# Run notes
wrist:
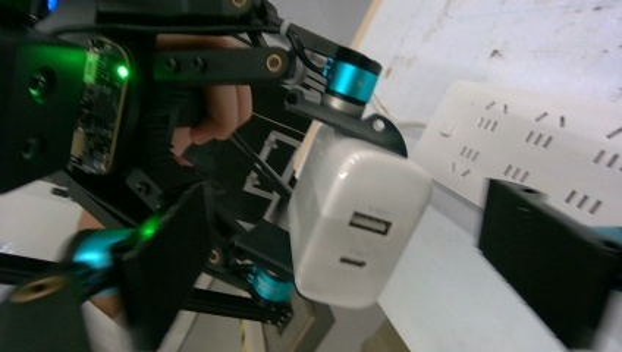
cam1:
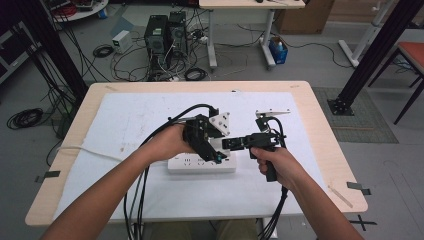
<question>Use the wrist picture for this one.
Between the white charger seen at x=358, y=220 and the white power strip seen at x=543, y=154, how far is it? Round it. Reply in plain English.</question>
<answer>Roughly 18 cm in a straight line.</answer>
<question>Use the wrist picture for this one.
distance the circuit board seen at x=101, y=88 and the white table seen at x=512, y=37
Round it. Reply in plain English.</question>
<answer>Around 32 cm, point to point.</answer>
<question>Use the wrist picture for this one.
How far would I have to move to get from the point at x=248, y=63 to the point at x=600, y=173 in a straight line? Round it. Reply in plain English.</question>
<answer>Looks like 19 cm.</answer>
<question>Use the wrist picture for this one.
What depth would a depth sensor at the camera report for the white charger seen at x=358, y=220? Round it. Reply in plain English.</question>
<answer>Depth: 7 cm.</answer>
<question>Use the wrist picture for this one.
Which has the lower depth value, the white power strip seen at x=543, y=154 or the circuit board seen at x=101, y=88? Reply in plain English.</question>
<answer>Pretty sure it's the circuit board.</answer>
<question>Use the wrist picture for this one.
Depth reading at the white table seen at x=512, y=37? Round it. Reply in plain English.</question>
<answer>About 28 cm.</answer>
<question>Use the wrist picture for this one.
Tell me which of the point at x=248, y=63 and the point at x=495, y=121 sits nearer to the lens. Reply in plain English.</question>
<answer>Going with the point at x=248, y=63.</answer>
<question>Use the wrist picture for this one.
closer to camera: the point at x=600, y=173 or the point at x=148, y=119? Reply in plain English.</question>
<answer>It looks like the point at x=148, y=119 is nearer.</answer>
